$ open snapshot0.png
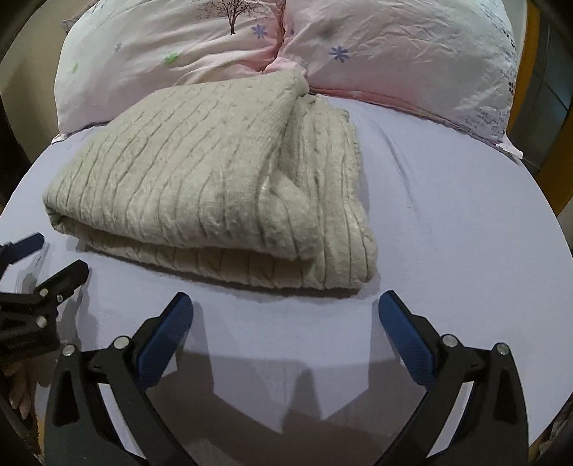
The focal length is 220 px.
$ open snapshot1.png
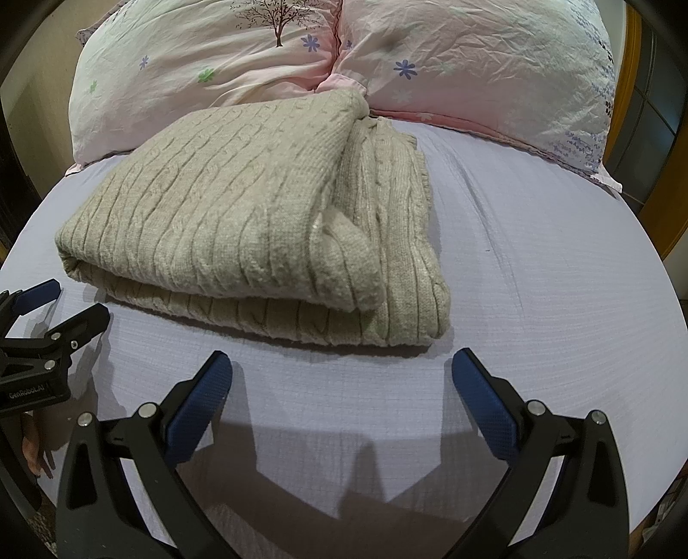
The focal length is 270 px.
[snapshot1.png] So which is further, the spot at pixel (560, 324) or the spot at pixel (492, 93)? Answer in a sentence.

Ranking the spot at pixel (560, 324) and the spot at pixel (492, 93) by depth, the farther comes out as the spot at pixel (492, 93).

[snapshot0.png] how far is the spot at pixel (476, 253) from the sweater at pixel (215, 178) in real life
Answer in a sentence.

Measured in 3D, the distance from the sweater at pixel (215, 178) to the spot at pixel (476, 253) is 177 millimetres.

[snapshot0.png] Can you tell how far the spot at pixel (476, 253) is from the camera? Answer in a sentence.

The spot at pixel (476, 253) lies at roughly 120 millimetres from the camera.

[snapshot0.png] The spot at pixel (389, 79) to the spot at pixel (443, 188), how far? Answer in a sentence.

A straight line from the spot at pixel (389, 79) to the spot at pixel (443, 188) would be 219 millimetres long.

